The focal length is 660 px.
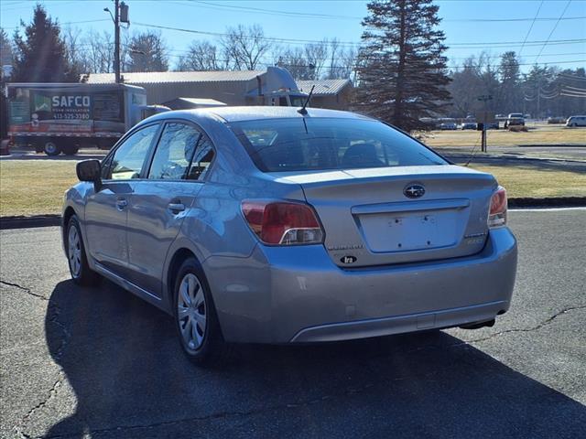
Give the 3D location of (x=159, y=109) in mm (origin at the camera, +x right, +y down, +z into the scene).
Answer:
(-6895, -5710, 34250)

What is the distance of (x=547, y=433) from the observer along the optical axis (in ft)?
10.9

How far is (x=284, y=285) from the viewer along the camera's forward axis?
140 inches

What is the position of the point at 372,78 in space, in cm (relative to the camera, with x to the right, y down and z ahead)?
(525, -938, 4388)

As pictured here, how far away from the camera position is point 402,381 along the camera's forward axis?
4012 millimetres

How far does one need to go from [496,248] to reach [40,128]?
33.7 meters

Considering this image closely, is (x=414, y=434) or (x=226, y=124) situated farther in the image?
(x=226, y=124)

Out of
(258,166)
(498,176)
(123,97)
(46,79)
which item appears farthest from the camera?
(46,79)

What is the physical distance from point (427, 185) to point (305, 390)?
140 centimetres

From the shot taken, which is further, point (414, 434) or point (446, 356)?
point (446, 356)

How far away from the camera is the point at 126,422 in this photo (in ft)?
11.4

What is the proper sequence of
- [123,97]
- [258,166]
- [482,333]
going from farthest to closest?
[123,97], [482,333], [258,166]

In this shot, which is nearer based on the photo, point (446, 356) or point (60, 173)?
point (446, 356)

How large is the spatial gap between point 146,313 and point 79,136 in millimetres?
30319

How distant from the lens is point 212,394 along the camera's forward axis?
385 cm

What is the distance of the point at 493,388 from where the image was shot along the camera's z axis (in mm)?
3906

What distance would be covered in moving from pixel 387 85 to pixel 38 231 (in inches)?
1420

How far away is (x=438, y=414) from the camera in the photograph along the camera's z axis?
3.54m

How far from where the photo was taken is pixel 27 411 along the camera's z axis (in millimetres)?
3660

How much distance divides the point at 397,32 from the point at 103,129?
20908mm

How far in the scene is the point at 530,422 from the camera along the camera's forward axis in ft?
11.3

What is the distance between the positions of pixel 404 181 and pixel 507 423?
1.42 meters

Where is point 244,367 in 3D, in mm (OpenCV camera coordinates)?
(-310, 954, 4270)
